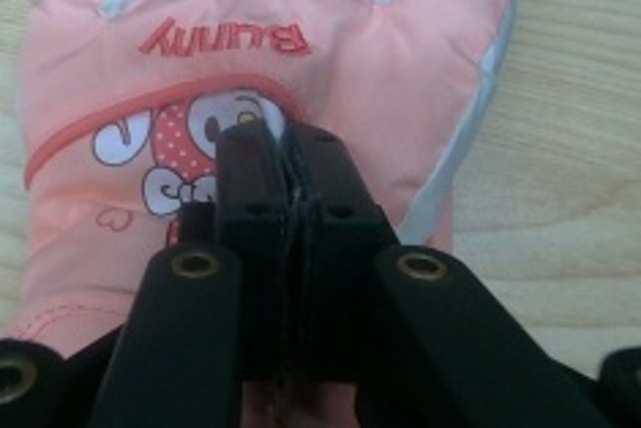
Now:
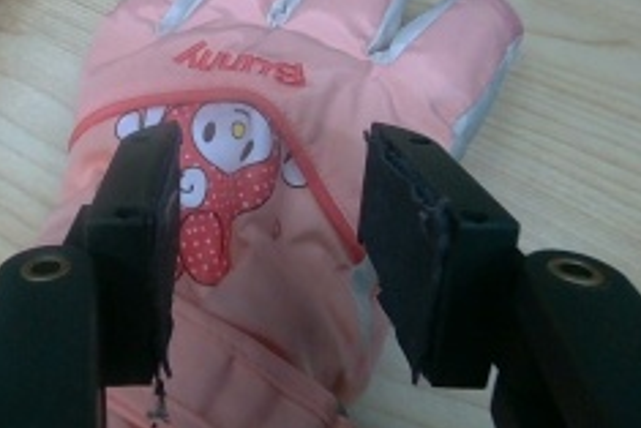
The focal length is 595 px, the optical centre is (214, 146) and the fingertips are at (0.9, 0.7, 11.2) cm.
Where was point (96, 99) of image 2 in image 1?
[55, 111]
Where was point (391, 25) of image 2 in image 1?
out of view
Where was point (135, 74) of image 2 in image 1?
[96, 75]
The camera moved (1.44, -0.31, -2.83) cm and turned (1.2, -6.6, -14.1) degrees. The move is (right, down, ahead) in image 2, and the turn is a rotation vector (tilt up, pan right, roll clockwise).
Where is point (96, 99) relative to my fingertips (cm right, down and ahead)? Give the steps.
Match in image 1: (55, 111)
Lens distortion: small
Corrected for the turn = (55, 111) rotated by (-1.2, 6.6, 14.1) degrees = (137, 96)
Shift in x = 137 - 96 = 41 px
Pixels from centre = 137 - 214 = -77 px
Depth = (focal length · move right - pixels from centre · move ahead) / shift = (595 · 1.44 - (-77) · (-2.83)) / 41 = (856.8 - 217.91) / 41 = 638.89 / 41 = 15.6 cm
Right of the camera = (x - centre x) · depth / focal length = (96 - 214) · 15.6 / 595 = -3.1 cm
Down from the camera = (y - centre y) · depth / focal length = (99 - 146) · 15.6 / 595 = -1.2 cm
Offset = (right, down, depth) - fingertips = (-3.1, -1.2, 15.6) - (0.9, 0.7, 11.2) = (-4.0, -1.9, 4.4) cm
Between the fingers? no
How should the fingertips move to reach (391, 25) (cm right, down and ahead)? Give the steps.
Match in image 1: out of view, so can't triangulate
Depth ≈ 16.8 cm
Right of the camera = (x - centre x) · depth / focal length = (391 - 214) · 16.8 / 595 = 5.0 cm
Down from the camera = (y - centre y) · depth / focal length = (25 - 146) · 16.8 / 595 = -3.4 cm
Offset = (right, down, depth) - fingertips = (5.0, -3.4, 16.8) - (0.9, 0.7, 11.2) = (4.1, -4.1, 5.6) cm
Between the fingers? no
